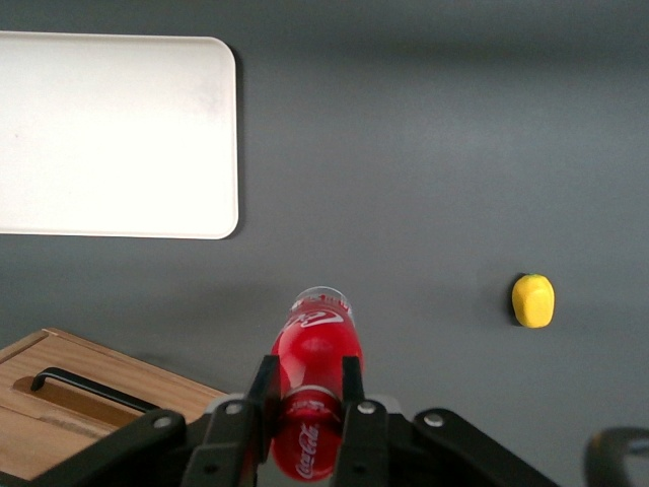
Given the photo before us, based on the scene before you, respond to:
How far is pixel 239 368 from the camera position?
60.2 cm

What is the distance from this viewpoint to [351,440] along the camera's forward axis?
89 millimetres

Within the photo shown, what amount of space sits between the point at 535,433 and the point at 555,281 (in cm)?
25.7

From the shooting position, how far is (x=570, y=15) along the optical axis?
0.502 m

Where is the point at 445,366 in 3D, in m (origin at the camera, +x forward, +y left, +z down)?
(0.602, -0.180, 0.190)

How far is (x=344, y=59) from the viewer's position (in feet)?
1.682

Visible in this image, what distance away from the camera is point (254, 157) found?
53.8 cm

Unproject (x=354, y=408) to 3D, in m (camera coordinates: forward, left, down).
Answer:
(0.109, -0.007, 0.046)

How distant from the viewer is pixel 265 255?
56.6 centimetres

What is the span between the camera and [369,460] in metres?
0.080

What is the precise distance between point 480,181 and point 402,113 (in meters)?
0.144

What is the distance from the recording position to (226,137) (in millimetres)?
533

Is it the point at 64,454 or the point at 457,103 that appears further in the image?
the point at 457,103

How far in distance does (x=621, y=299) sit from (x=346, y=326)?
0.563 m

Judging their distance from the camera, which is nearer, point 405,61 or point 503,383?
point 405,61

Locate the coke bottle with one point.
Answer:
(313, 380)

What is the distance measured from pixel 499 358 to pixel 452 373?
0.246ft

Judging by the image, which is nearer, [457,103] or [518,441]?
[457,103]
